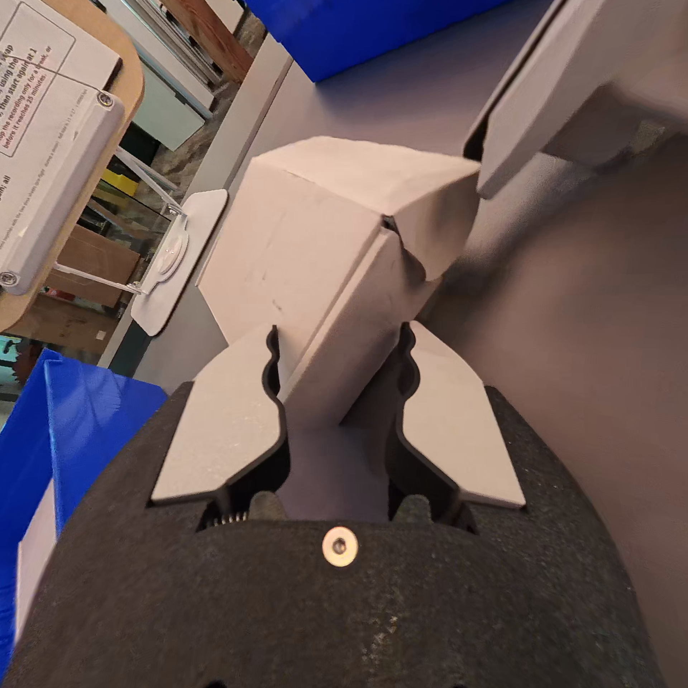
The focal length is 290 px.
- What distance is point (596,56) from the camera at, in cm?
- 6.8 centimetres
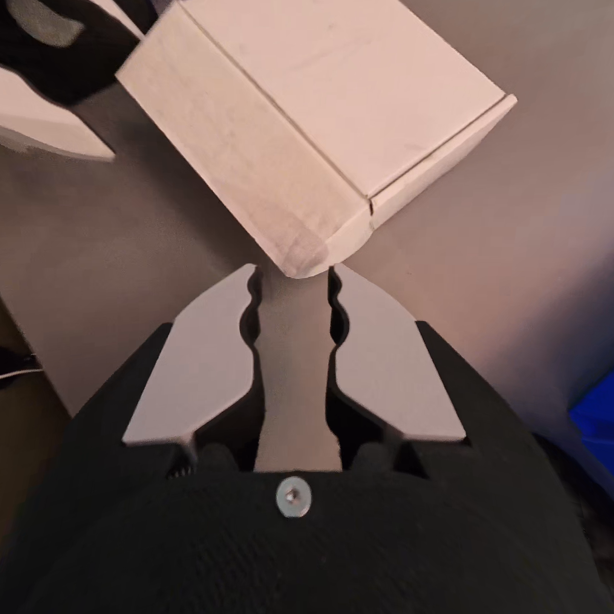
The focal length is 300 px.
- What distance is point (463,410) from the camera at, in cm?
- 7.2 centimetres
